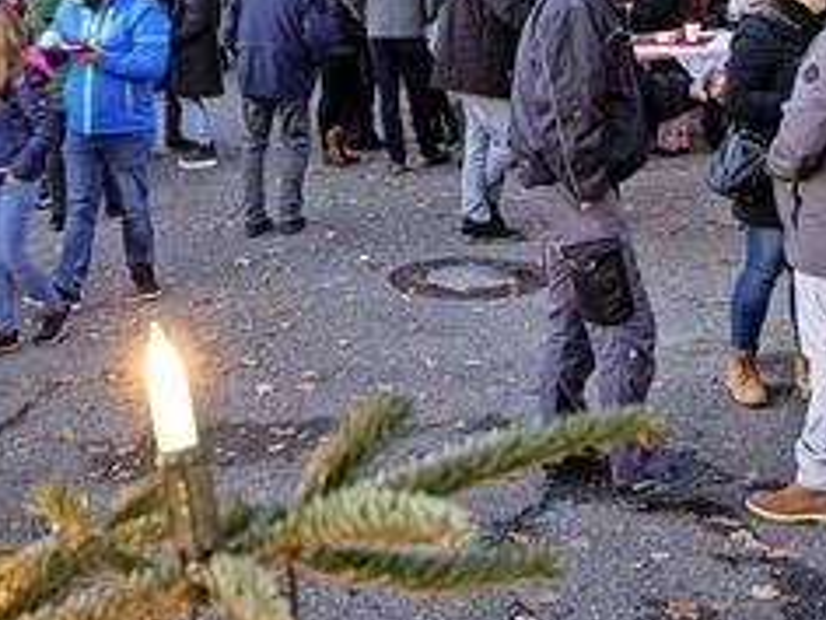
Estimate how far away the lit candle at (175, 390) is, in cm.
121.3
